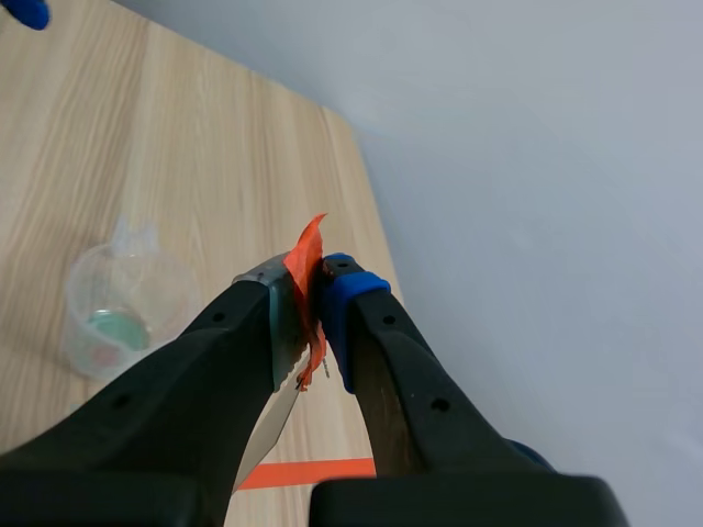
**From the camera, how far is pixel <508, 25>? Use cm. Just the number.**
70.0

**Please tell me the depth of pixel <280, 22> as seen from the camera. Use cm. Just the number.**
79.7

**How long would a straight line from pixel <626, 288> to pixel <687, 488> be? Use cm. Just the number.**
66.8

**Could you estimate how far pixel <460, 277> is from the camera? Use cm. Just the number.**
99.4

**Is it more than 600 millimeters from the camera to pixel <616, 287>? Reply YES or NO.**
YES.

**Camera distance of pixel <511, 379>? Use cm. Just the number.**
111.0

